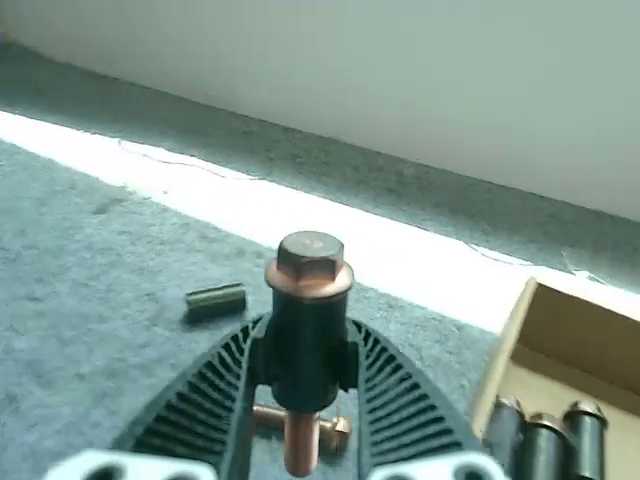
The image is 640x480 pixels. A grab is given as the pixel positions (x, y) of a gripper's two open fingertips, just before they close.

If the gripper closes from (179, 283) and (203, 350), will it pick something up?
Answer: Yes

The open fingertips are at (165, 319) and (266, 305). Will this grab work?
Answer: Yes

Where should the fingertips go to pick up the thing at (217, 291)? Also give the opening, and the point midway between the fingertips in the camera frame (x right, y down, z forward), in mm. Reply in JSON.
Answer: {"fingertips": [[150, 332], [274, 285]], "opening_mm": 78, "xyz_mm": [-70, 40, 274]}

